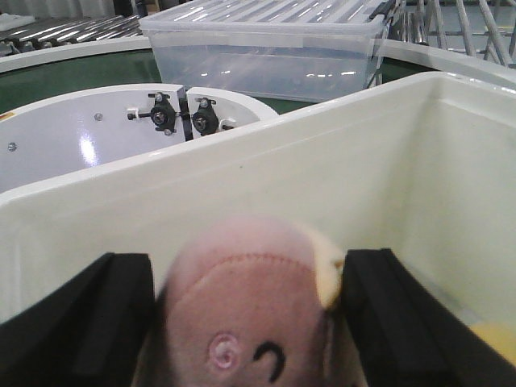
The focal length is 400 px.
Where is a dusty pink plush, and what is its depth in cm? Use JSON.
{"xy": [246, 326], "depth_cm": 9.5}
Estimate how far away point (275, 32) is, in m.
0.738
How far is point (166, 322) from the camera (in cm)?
10.1
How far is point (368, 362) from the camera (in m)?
0.083
